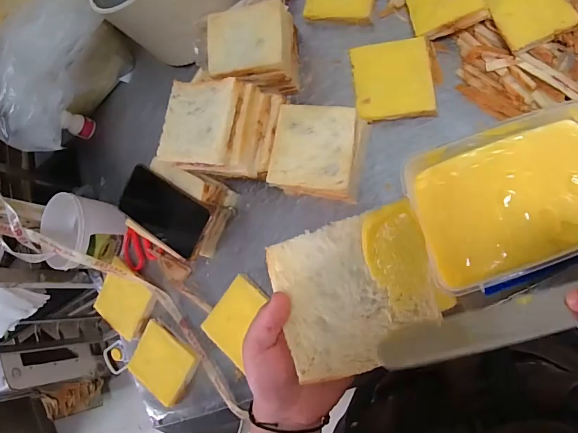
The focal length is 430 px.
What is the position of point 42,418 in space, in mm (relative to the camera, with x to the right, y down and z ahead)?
(-1222, 929, 1656)

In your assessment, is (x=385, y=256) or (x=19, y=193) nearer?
(x=385, y=256)

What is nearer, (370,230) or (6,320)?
(370,230)

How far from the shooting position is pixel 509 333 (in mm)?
242

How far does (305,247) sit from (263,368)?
0.302 ft

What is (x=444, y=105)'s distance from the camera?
21.93 inches

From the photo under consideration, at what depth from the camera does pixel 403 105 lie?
537 millimetres

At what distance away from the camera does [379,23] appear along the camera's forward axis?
0.598m

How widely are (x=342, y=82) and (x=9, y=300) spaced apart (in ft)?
2.260

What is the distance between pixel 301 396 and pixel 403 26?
0.524 m

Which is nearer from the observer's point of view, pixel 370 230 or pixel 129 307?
pixel 370 230

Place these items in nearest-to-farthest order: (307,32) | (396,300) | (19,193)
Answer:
(396,300)
(307,32)
(19,193)

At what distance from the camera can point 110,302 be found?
2.212 ft

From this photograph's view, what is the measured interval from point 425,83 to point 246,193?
0.990 ft

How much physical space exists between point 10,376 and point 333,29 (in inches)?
54.33

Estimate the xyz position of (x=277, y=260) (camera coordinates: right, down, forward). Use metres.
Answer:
(-0.008, 0.031, 0.306)

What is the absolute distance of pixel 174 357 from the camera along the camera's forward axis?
0.617m

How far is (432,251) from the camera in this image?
49.2 cm

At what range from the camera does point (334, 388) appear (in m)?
0.312

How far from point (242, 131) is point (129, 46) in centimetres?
40.4

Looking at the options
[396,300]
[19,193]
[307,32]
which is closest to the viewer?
[396,300]

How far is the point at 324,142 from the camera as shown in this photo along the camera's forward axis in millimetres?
533

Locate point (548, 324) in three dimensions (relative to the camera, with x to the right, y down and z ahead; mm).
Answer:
(164, 68, 232)
